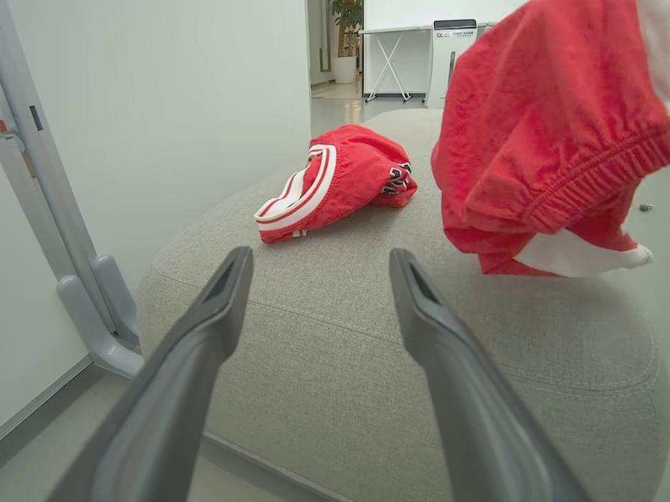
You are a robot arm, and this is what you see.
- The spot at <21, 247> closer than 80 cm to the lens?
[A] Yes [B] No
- [A] Yes
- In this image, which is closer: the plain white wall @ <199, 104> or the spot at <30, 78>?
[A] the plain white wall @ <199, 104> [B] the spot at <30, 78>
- [B] the spot at <30, 78>
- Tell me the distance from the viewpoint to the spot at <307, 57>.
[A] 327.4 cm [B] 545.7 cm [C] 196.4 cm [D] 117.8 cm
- [D] 117.8 cm
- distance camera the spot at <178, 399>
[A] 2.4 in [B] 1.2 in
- [A] 2.4 in
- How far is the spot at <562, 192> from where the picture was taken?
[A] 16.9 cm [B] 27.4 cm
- [A] 16.9 cm
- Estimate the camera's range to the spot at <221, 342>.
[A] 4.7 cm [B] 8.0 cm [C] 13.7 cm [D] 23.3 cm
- [B] 8.0 cm
